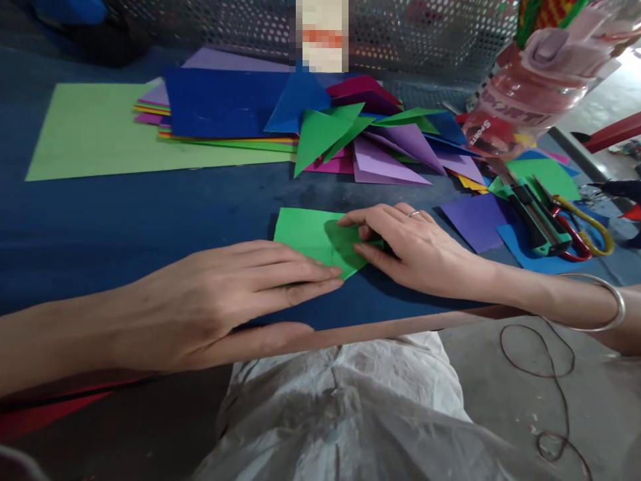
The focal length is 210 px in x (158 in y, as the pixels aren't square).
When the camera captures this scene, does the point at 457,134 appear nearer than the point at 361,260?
No

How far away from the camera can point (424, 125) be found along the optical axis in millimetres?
274

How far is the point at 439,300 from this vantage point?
17.6 centimetres

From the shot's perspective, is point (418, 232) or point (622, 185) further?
point (622, 185)

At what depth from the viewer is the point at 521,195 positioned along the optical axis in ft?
0.678

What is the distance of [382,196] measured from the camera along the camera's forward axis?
0.798 ft

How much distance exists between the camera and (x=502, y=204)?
222 mm

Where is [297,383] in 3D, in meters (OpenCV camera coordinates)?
(-0.030, 0.280, 0.329)

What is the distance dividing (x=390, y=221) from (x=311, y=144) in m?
0.170

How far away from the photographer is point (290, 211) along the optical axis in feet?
0.723

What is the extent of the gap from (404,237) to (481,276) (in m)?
0.071

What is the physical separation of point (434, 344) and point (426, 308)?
34.7 centimetres

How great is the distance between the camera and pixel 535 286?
124 millimetres

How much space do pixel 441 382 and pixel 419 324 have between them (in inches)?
10.37

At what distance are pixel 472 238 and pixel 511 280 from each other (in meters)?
0.090

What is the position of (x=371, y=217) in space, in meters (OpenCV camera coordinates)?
(0.043, -0.026, 0.173)

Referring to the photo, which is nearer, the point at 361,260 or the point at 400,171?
the point at 361,260

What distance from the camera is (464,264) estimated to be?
0.457 feet

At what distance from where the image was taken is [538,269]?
182mm

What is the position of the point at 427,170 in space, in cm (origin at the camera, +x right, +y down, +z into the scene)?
(14.7, -13.0, 26.2)

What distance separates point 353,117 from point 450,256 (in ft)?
0.771
